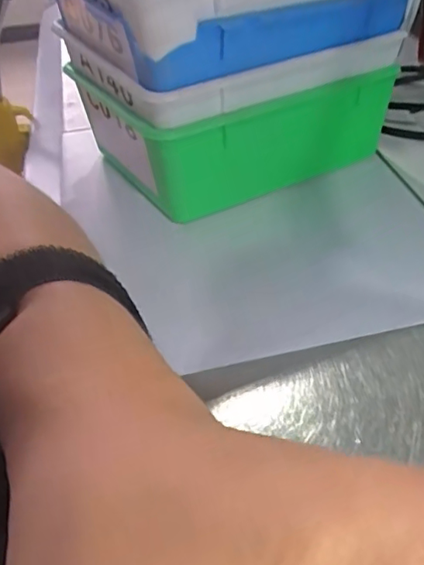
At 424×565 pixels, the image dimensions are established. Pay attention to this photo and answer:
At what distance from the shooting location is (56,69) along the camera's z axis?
578 millimetres

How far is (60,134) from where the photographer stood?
1.458 ft

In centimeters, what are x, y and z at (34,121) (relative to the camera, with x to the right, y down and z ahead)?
(-15.7, -14.2, 50.6)

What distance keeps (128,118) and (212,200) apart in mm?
66

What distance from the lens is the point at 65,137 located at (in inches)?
17.31

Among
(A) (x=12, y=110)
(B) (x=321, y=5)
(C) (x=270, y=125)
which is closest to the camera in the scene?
(B) (x=321, y=5)

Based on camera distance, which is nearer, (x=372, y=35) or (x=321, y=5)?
(x=321, y=5)

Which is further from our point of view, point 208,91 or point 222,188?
point 222,188

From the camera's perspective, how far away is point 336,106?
32.9 centimetres

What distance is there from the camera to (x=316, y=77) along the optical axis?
31.3 centimetres

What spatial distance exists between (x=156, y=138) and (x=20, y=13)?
0.266m

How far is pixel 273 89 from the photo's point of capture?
0.301m

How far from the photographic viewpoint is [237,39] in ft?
0.873

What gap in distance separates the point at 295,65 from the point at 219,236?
0.454 ft

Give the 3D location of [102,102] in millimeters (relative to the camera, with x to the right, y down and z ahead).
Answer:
(-63, -104, 327)

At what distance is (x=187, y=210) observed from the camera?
0.330 m

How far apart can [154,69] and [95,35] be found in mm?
67

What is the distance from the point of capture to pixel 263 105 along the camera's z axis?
30.4 cm

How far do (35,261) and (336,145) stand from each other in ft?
0.782

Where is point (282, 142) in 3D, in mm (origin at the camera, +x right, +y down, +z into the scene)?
(42, -82, 331)

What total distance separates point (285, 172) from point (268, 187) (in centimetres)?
1.4

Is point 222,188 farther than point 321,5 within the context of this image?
Yes

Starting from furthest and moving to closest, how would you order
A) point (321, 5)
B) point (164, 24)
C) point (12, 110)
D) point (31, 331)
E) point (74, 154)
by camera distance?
point (12, 110) > point (74, 154) > point (321, 5) > point (164, 24) > point (31, 331)
